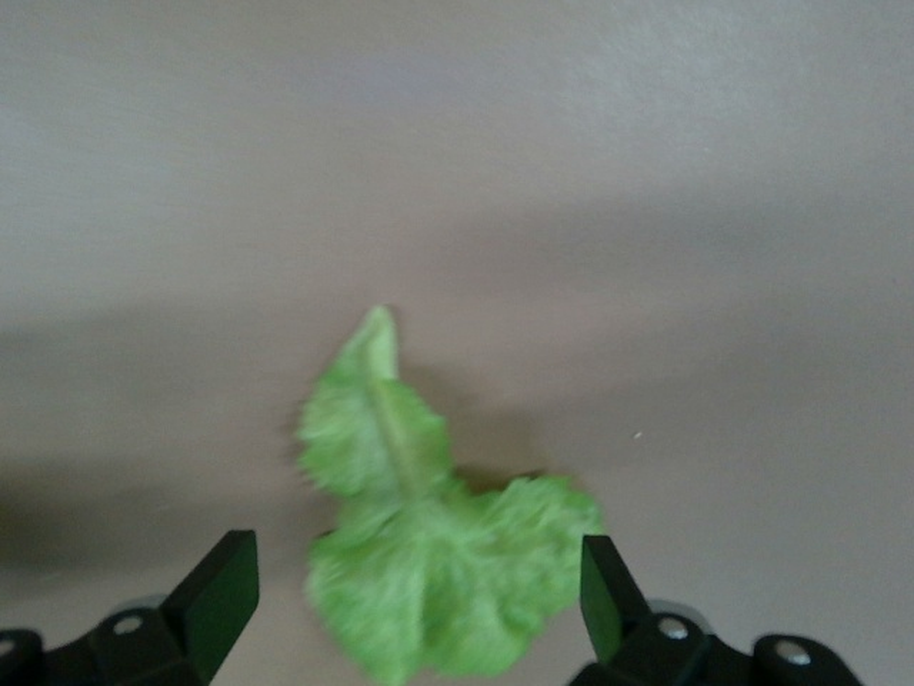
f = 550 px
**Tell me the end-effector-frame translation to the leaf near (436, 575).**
1mm right; 44mm down; 62mm forward

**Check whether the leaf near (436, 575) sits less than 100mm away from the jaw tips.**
yes

